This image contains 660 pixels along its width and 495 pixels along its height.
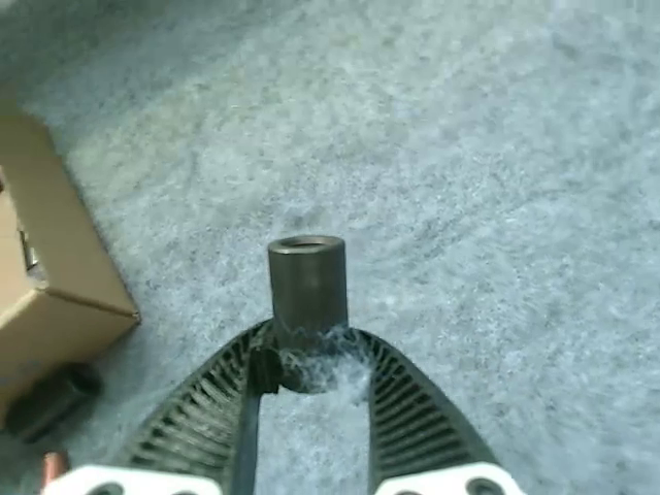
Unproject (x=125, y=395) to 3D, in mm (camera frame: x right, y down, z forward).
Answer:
(-91, 62, 196)

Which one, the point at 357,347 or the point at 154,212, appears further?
the point at 154,212

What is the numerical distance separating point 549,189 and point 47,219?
0.20 m

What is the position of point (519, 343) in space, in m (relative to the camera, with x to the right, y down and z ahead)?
(0.060, 0.032, 0.157)

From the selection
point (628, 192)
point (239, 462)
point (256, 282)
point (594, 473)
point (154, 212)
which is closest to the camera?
point (239, 462)

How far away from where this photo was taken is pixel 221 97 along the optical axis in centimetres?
23.4

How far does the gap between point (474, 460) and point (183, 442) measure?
0.05 metres

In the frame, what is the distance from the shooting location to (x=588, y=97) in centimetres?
17.6

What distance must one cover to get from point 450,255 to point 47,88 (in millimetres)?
261

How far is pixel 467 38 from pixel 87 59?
22.0 centimetres

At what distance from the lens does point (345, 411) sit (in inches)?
6.58

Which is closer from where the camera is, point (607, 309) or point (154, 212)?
point (607, 309)

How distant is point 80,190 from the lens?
0.797 ft

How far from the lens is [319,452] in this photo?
0.17 metres

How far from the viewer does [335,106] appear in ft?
0.69

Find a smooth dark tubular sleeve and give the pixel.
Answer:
(305,279)

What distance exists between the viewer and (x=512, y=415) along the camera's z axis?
0.15m

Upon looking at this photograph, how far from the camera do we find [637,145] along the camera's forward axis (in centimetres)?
16.6
